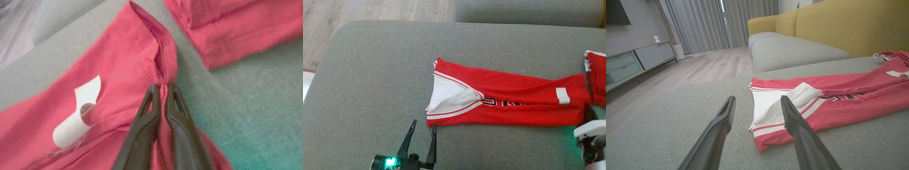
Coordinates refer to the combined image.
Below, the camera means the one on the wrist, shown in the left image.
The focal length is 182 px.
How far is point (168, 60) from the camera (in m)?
0.123
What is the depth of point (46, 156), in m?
0.124
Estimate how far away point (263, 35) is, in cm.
11.4
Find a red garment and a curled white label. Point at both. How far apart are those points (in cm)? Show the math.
Red garment: at (35, 134), depth ≈ 14.0 cm
Curled white label: at (75, 118), depth ≈ 11.5 cm
Gap across the image ≈ 4.8 cm
Depth gap = 14.0 - 11.5 = 2.5 cm
Total distance = √(gap across the image² + depth gap²) = √(4.8² + 2.5²) = 5.4 cm
